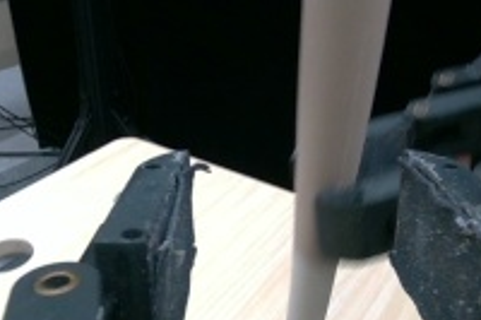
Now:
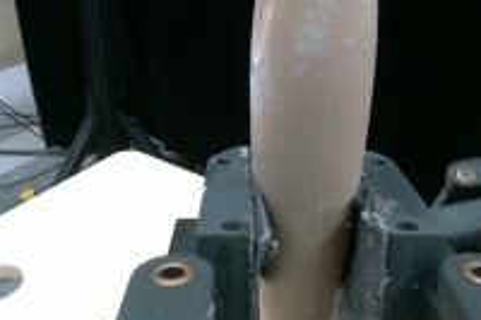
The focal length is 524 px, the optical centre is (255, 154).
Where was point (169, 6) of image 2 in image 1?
[160, 5]
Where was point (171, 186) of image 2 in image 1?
hidden
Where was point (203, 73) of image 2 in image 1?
[194, 70]
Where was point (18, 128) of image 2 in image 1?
[11, 130]
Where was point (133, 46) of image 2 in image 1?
[125, 46]
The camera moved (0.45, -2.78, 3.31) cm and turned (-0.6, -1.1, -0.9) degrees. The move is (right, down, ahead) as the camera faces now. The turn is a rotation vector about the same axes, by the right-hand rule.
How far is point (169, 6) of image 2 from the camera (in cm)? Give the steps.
Same point in image 1: (160, 5)
Lens distortion: small
With the camera's turn undone = (160, 5) rotated by (0.6, 1.1, 0.9) degrees = (172, -2)
Shift in y = -2 - 6 = -8 px, too small to triangulate
Depth ≈ 133.5 cm
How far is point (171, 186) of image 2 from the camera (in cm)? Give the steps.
Same point in image 1: hidden, so can't triangulate
Depth ≈ 63.8 cm
